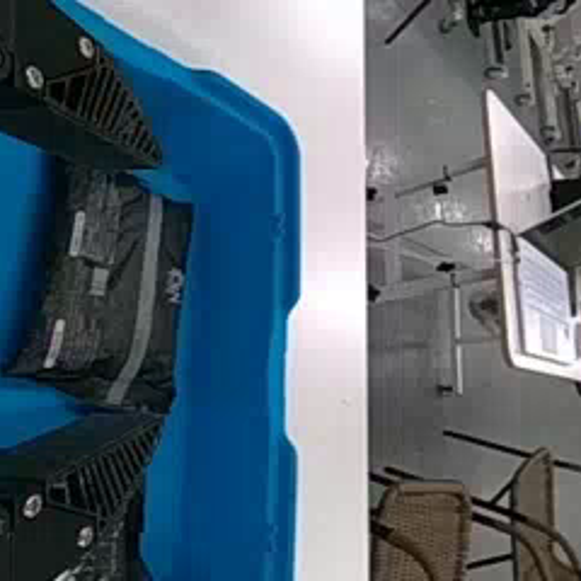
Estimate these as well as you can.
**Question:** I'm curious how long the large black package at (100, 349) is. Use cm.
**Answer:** It comes to about 11.9 centimetres.

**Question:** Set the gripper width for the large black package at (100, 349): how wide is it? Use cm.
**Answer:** 7.3 centimetres, roughly.

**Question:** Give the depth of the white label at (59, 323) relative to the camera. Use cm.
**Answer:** 25.9 centimetres from the camera.

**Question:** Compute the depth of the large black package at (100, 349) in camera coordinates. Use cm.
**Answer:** It's 27.5 centimetres away.

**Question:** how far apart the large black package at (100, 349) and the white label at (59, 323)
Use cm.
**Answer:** 2.5 centimetres

